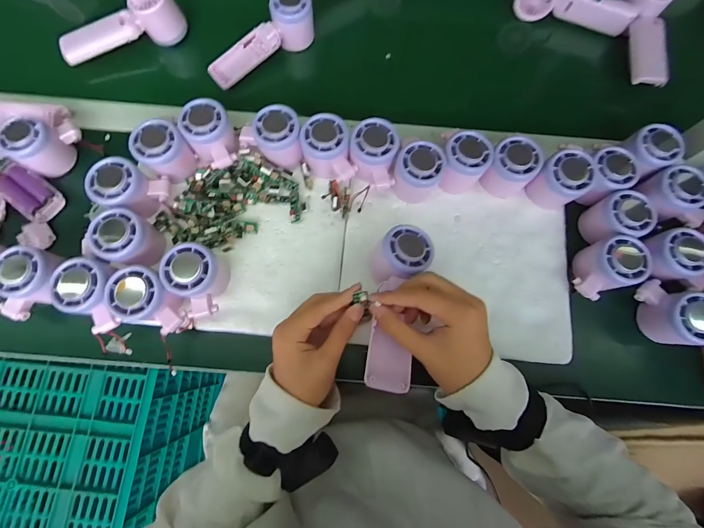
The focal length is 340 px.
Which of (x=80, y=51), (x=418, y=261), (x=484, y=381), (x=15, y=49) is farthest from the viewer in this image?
(x=15, y=49)

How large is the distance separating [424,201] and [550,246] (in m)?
0.162

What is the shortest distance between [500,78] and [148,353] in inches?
27.73

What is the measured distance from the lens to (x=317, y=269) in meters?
0.405

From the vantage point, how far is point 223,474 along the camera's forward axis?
0.331 meters

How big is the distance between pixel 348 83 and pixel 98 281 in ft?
2.305

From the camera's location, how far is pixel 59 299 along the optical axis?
33.9 centimetres

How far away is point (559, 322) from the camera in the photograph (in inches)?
15.30

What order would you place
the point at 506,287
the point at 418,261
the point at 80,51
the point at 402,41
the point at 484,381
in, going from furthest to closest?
the point at 402,41, the point at 80,51, the point at 506,287, the point at 418,261, the point at 484,381

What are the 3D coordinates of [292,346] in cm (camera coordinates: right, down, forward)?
(-5.7, 8.0, 32.8)

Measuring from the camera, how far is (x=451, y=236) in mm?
421

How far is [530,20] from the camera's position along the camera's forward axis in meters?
0.508

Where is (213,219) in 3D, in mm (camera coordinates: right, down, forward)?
(-165, -53, 405)

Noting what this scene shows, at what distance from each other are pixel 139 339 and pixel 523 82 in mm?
716

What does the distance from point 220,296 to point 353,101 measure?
64.1 cm

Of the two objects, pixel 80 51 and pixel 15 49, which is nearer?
pixel 80 51

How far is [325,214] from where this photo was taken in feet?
1.383

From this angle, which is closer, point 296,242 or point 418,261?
point 418,261

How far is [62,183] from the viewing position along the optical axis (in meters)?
0.445

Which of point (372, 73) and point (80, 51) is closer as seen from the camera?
point (80, 51)

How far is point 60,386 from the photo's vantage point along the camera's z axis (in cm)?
69.0

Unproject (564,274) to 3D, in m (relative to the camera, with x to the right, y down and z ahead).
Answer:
(0.254, 0.013, 0.405)

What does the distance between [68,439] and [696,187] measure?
108.4cm
